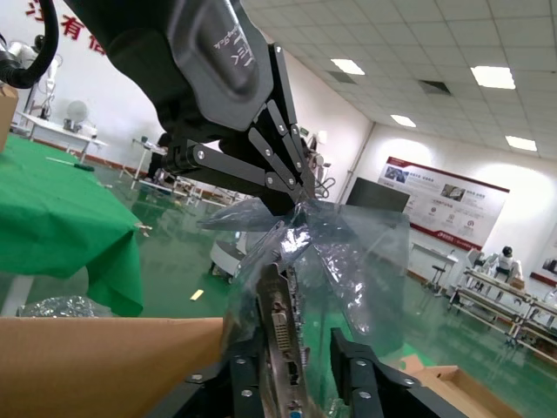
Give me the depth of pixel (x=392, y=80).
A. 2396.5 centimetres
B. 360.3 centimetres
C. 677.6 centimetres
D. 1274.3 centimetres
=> C.
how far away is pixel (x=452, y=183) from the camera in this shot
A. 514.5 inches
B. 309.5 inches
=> B.
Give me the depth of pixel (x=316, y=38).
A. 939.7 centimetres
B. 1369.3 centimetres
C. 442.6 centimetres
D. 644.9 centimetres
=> D.
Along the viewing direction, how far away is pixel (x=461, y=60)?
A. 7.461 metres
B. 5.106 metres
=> B.
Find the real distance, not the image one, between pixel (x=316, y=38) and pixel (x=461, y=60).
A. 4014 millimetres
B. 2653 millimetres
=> B.
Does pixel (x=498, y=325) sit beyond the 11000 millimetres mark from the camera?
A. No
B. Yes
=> A.
